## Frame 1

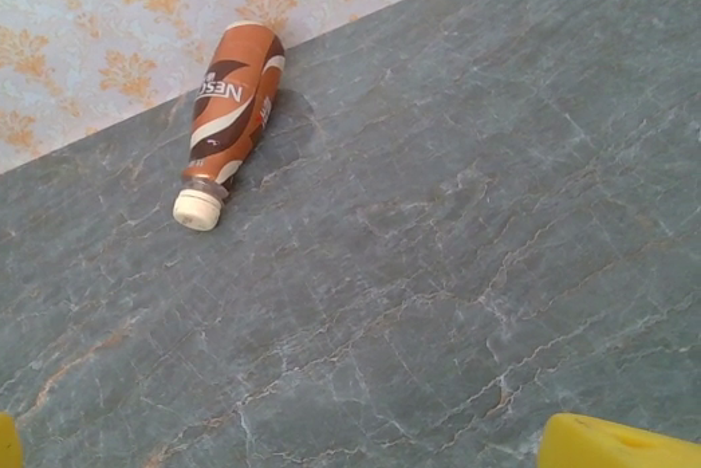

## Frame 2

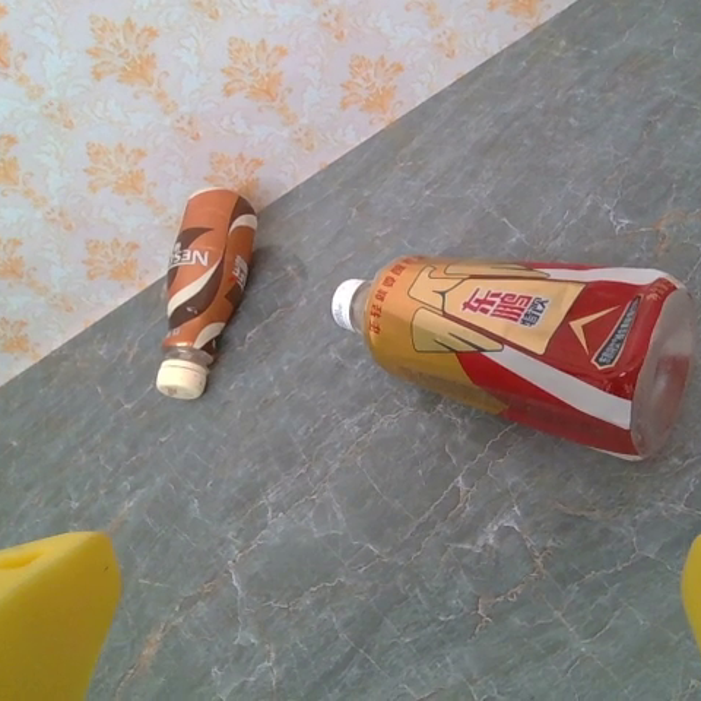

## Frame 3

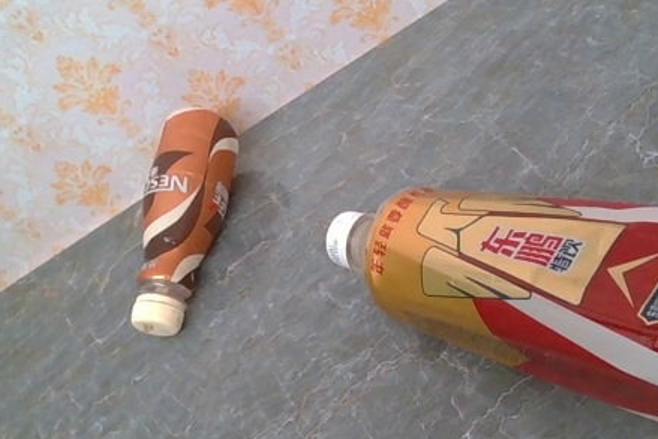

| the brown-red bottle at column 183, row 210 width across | 0.052 metres |
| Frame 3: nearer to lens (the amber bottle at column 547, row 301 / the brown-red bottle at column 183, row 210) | the amber bottle |
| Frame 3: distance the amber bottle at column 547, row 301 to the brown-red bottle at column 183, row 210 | 0.270 metres |
